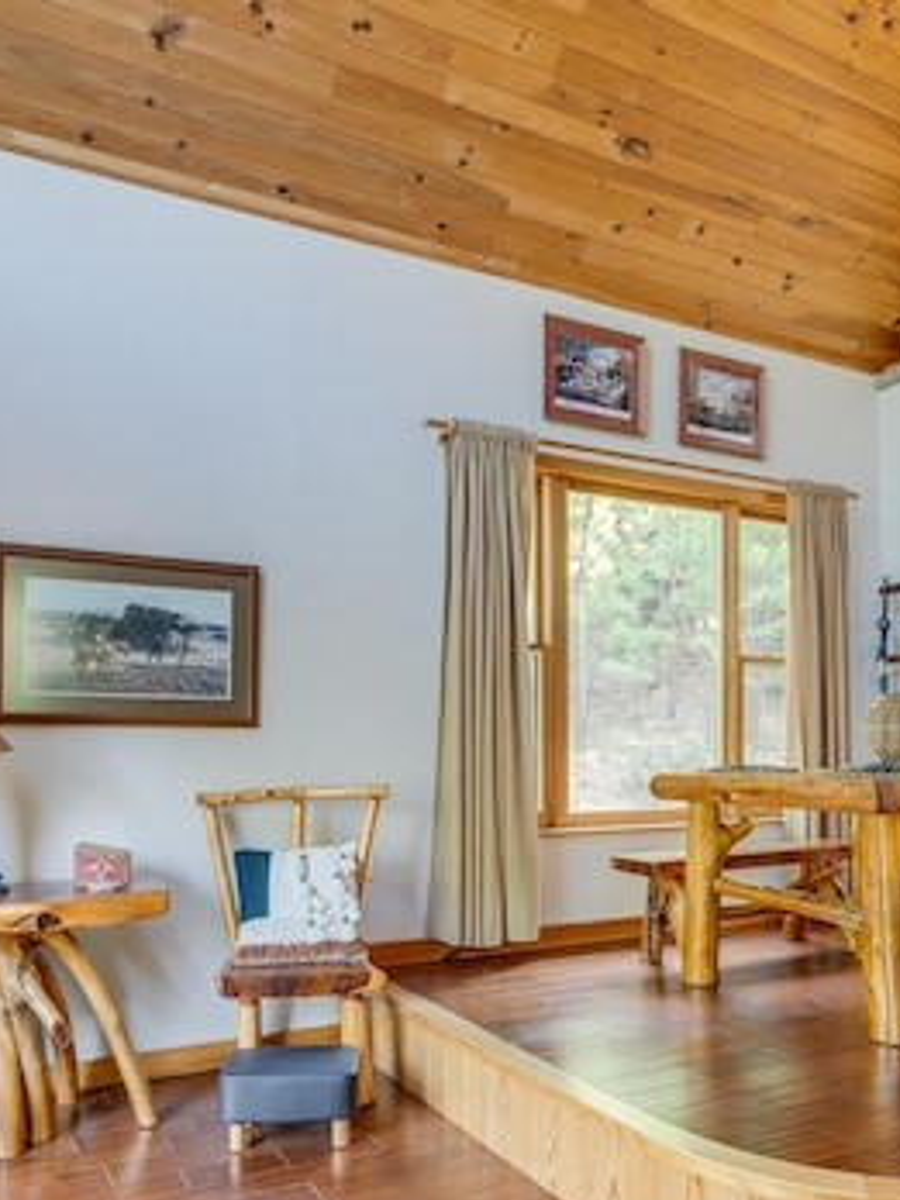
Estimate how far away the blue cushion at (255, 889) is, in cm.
327.1
